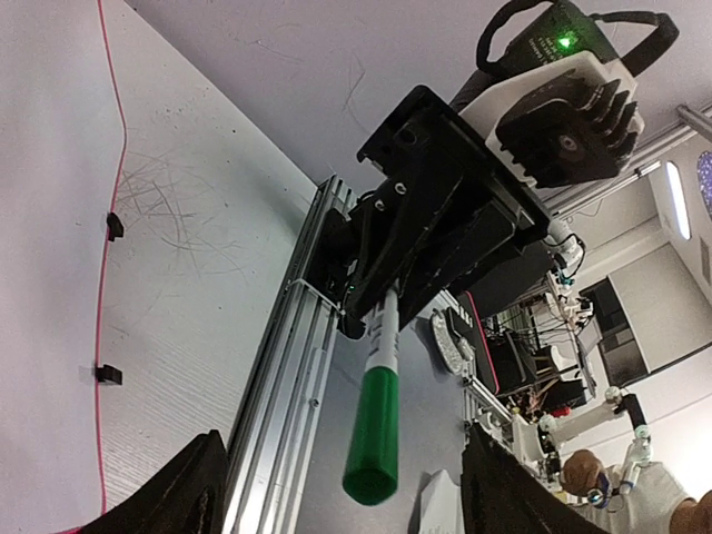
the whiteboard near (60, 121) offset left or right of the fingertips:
Left 0.212 m
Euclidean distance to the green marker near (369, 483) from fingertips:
0.023 m
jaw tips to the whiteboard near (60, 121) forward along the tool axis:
0.171 m
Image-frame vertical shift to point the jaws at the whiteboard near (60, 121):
Up
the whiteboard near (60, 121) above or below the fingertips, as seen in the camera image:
Above
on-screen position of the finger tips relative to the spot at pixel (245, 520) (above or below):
Above
